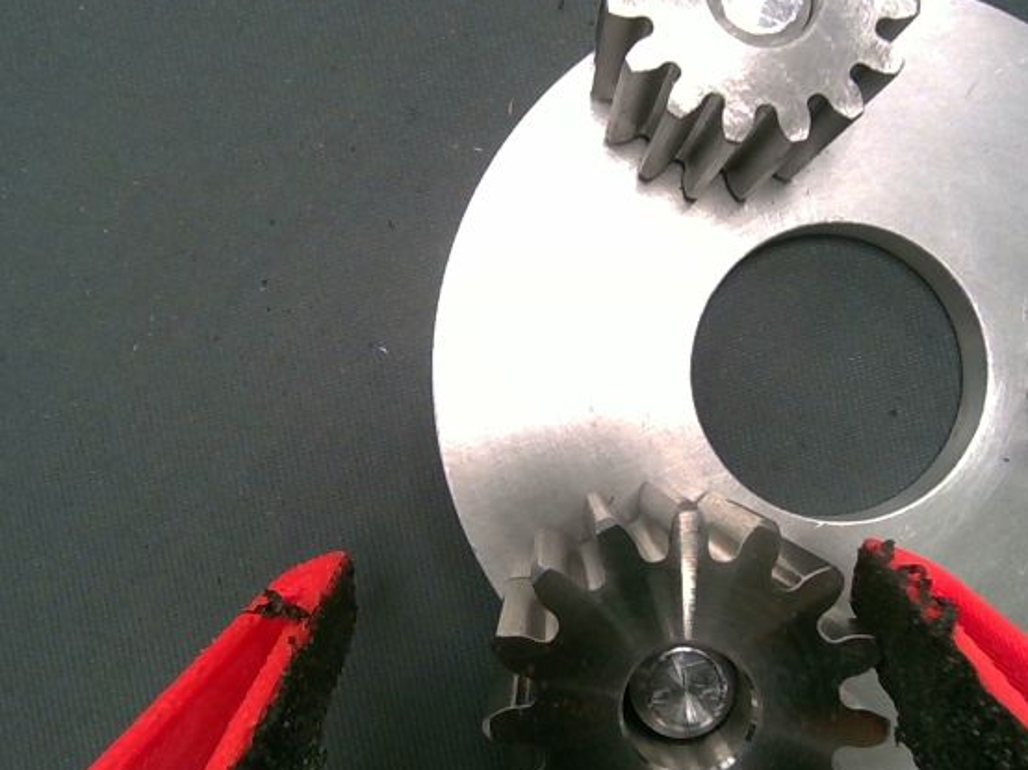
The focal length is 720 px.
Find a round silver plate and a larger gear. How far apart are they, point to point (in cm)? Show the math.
Round silver plate: pixel (555, 377), depth ≈ 12.4 cm
Larger gear: pixel (680, 663), depth ≈ 8.9 cm
Gap in the image plane ≈ 3.9 cm
Depth gap = 12.4 - 8.9 = 3.5 cm
Straight-line distance = √(gap in the image plane² + depth gap²) = √(3.9² + 3.5²) = 5.2 cm
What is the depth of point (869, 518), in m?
0.126
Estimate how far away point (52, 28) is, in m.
0.132
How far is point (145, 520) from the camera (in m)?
0.129
